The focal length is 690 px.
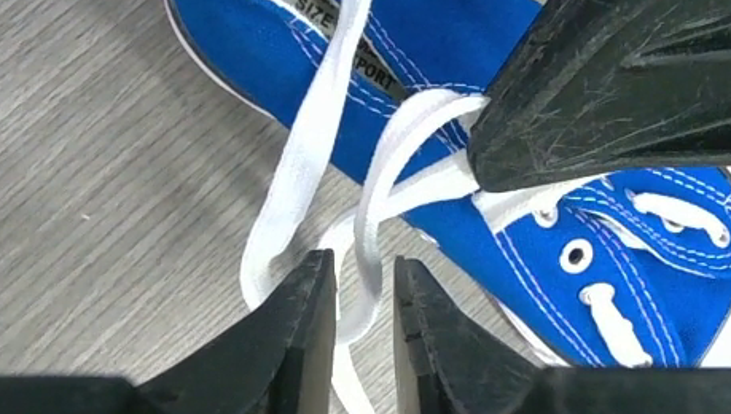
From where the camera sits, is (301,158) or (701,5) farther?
(301,158)

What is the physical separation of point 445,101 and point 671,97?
0.041m

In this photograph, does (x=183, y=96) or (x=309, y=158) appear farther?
(x=183, y=96)

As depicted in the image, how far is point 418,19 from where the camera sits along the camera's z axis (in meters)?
0.182

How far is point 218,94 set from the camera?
20.8 centimetres

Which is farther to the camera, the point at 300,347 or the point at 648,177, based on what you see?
the point at 648,177

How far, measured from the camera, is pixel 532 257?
18.3 cm

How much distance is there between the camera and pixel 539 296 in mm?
192

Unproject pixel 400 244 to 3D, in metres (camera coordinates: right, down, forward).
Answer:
(0.012, 0.012, 0.231)

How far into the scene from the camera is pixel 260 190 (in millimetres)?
216

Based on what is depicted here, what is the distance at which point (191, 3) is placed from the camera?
155mm

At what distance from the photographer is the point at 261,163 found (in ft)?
0.705

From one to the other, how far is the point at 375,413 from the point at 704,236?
124 mm

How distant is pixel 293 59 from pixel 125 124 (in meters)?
0.075

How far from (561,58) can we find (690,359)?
13.9cm

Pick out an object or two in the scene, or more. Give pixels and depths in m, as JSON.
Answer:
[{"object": "shoe", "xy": [448, 5], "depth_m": 0.185}]

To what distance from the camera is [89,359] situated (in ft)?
0.708

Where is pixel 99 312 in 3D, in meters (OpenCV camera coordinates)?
(-0.082, 0.032, 0.213)
